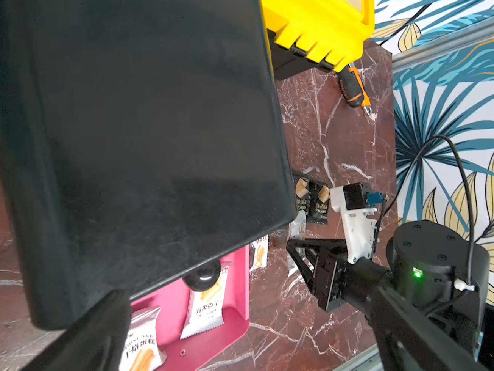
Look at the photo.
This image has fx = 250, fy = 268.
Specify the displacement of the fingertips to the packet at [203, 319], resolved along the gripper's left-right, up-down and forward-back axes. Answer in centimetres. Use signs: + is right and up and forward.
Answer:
[-5.5, -21.7, 12.8]
